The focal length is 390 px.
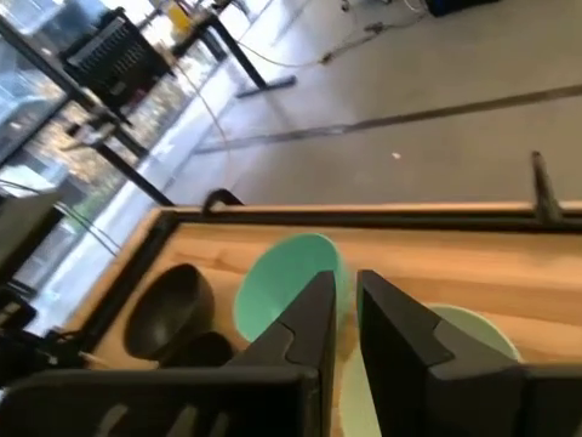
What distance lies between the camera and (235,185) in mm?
2812

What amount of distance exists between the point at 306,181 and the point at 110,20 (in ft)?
4.680

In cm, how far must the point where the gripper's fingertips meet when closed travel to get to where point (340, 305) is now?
33.4

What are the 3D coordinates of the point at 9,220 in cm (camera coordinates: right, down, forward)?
(-82.7, 0.5, 119.7)

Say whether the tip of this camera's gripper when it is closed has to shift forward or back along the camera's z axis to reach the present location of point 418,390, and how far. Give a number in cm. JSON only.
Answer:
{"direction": "back", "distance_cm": 4.7}

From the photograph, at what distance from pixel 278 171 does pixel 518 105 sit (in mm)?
1421

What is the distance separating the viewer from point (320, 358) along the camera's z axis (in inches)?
2.45

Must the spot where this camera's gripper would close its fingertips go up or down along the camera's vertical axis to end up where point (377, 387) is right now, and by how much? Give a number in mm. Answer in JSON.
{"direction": "down", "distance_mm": 18}

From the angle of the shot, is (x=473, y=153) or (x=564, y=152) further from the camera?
(x=473, y=153)

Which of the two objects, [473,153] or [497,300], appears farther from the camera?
[473,153]

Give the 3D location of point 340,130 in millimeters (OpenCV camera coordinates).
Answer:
(312, -552, 2479)

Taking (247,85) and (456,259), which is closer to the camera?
(456,259)

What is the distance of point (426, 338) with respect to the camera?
67 mm

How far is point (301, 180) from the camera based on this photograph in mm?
2377

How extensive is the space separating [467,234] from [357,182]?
1621 mm

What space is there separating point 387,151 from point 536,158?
169.8 centimetres

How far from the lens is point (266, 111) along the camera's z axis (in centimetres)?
330.9

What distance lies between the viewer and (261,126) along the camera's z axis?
316.4 cm

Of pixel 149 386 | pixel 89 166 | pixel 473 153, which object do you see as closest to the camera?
pixel 149 386

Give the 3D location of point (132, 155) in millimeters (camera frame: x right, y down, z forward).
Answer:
(-1485, -590, 3805)

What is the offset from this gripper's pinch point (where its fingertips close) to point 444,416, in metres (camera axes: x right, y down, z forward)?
(0.005, 0.008, -0.056)

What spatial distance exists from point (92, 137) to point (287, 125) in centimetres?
128.4

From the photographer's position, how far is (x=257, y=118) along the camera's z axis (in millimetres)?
3314

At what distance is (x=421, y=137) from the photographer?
1984 mm

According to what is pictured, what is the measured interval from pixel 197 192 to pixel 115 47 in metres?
1.161

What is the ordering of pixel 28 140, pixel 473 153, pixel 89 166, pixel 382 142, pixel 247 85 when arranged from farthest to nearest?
1. pixel 247 85
2. pixel 89 166
3. pixel 28 140
4. pixel 382 142
5. pixel 473 153

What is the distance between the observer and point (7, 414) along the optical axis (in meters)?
0.038
